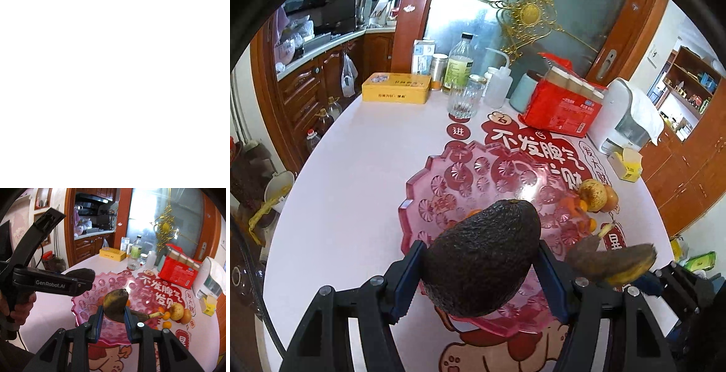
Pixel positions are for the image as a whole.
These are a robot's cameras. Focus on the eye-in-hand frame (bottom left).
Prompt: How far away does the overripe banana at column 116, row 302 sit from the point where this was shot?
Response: Approximately 11.4cm

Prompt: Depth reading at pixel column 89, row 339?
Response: Approximately 6.2cm

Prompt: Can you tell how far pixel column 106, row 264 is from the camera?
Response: Approximately 54.9cm

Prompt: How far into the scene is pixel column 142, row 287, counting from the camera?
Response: Approximately 32.6cm

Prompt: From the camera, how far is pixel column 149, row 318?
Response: Approximately 16.4cm

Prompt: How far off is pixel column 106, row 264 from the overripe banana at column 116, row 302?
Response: Approximately 46.5cm

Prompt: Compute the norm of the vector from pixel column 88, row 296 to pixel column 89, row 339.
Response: Approximately 24.3cm

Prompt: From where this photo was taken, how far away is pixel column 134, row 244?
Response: Approximately 56.3cm

